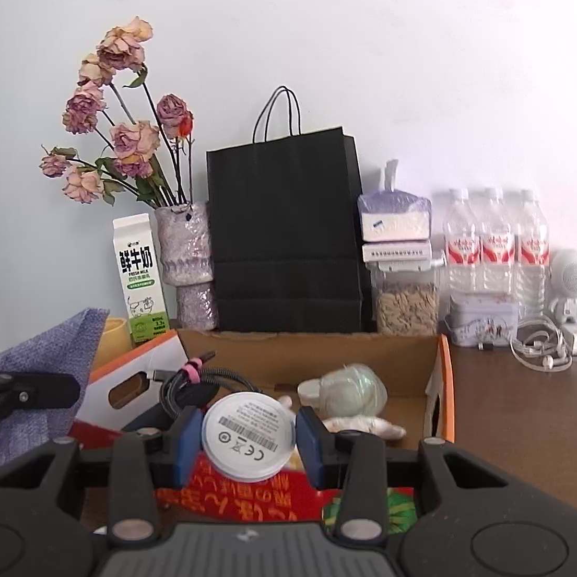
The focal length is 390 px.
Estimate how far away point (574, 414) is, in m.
0.29
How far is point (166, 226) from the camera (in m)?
0.68
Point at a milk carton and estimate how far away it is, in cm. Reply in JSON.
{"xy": [133, 233], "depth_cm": 67.8}
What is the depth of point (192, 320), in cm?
73.8
